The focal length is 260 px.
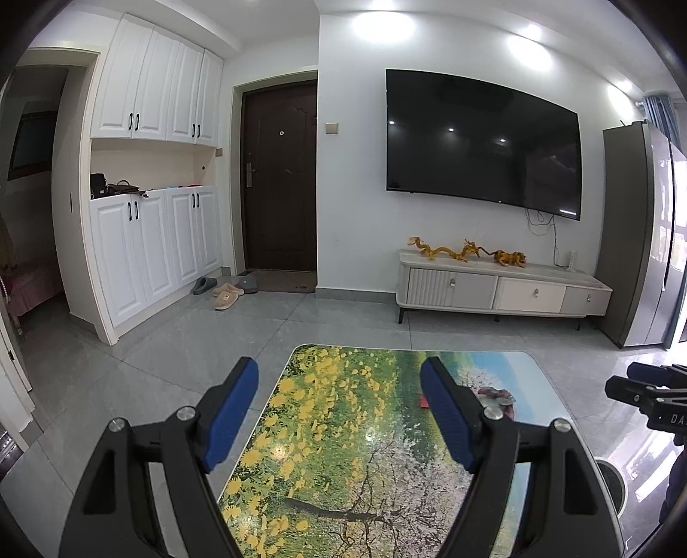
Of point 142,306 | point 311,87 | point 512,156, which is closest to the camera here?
point 512,156

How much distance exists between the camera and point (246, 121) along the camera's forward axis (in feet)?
7.25

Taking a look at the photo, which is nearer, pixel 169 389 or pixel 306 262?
pixel 169 389

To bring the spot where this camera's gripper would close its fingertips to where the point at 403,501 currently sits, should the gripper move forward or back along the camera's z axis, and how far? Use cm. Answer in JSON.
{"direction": "forward", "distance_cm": 11.4}

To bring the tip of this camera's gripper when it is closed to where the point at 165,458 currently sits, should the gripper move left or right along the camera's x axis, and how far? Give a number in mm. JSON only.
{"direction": "left", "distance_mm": 49}

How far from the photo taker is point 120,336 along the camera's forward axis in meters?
1.30

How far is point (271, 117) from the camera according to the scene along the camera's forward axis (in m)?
2.16

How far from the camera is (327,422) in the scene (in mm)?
383

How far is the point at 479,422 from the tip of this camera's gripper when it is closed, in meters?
0.08

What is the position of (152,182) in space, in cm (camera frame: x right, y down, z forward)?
(-156.3, -89.6, 166.2)

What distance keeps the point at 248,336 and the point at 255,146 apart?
193.5cm

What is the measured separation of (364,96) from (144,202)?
5.577 ft

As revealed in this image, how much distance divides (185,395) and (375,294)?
1421 mm

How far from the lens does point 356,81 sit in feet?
4.67

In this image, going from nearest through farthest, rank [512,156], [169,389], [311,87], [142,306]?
1. [169,389]
2. [512,156]
3. [142,306]
4. [311,87]

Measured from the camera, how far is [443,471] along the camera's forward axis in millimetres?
280

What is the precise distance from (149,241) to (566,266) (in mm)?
3200

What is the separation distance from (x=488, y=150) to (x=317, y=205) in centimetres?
125.4

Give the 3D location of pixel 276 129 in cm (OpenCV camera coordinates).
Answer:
(-61.8, -156.8, 220.1)

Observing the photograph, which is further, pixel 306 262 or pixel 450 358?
pixel 306 262

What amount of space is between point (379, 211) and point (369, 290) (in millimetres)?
577

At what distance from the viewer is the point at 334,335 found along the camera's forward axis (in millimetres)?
1517

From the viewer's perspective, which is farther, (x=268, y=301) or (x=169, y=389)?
(x=268, y=301)

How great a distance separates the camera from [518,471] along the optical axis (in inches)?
9.76

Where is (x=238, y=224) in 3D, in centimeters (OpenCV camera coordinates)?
(-103.0, -66.7, 250.8)

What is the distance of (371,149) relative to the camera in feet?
5.19

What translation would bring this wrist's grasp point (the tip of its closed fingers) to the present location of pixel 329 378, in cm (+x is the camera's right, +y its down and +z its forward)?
(-1.8, 13.6, 35.7)
